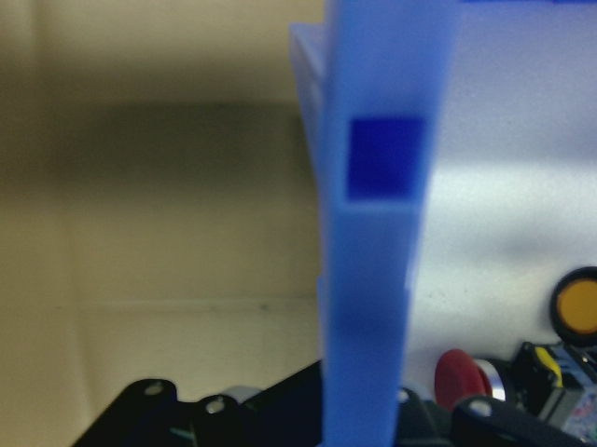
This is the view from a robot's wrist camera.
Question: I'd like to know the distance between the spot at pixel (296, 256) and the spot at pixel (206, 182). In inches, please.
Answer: approx 3.5 inches

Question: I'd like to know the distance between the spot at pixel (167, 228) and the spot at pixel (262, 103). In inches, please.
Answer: approx 4.5 inches

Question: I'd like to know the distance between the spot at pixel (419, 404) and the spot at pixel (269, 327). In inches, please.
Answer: approx 9.7 inches

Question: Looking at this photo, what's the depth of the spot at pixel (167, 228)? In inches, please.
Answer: That's 12.6 inches.

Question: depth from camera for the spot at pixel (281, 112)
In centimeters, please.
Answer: Approximately 30.2 centimeters.

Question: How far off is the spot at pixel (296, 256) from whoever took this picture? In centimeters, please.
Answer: Estimated at 33.6 centimeters.

